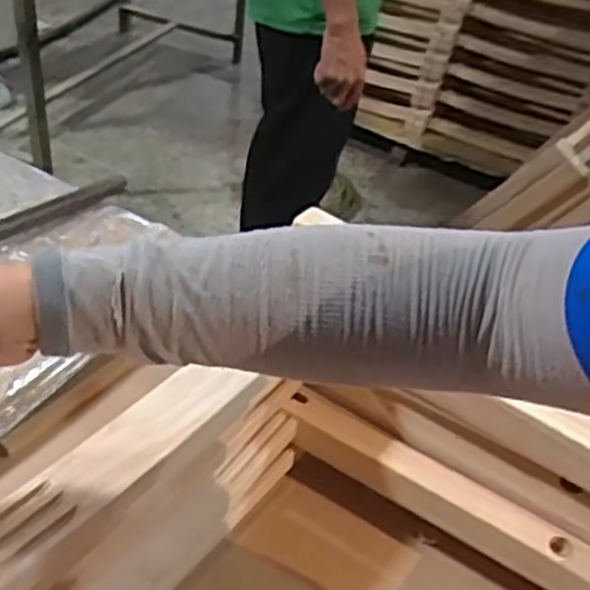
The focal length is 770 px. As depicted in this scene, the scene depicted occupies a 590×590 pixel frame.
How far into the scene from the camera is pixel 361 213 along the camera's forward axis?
2.532 metres

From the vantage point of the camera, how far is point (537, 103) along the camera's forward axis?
2646 millimetres

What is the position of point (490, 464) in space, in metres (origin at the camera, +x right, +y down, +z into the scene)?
(0.153, 0.136, 0.622)

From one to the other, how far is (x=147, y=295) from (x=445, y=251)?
5.12 inches

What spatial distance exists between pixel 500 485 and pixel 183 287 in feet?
1.277

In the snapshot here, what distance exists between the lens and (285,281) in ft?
1.105

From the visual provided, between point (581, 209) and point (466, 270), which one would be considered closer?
point (466, 270)

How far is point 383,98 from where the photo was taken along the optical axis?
2765mm

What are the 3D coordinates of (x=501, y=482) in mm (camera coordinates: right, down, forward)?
(162, 150, 620)

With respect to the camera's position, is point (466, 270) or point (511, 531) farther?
point (511, 531)

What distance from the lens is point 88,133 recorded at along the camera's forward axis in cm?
273.5

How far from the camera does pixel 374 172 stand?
2.771 meters

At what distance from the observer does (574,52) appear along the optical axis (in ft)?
8.368

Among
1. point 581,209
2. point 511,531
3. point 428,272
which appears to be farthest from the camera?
point 581,209

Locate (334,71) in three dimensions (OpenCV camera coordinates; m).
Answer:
(0.060, -0.367, 1.371)

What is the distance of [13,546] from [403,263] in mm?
245

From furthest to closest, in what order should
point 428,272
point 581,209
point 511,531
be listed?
point 581,209, point 511,531, point 428,272

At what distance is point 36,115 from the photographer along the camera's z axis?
2215 mm

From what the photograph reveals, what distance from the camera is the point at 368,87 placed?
2.715 metres

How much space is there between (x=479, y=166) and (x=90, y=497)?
2476 mm

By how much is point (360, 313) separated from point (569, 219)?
142.7cm

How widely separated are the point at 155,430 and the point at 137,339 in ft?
0.469

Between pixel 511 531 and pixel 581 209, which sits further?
pixel 581 209
